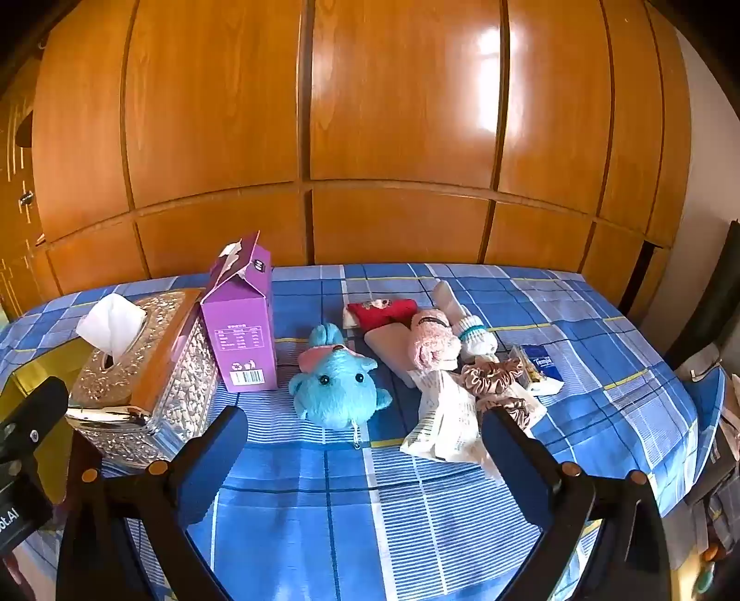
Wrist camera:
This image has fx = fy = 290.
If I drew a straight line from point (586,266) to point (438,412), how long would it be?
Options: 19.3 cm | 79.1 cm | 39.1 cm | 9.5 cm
79.1 cm

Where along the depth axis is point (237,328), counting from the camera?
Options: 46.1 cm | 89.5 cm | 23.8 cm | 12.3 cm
23.8 cm

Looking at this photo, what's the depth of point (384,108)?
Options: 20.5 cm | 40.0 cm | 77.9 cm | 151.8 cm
40.0 cm

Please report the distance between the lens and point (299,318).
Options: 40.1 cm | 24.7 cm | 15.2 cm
40.1 cm

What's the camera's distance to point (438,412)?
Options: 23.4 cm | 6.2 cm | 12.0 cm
23.4 cm

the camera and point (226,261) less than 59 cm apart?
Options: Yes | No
Yes

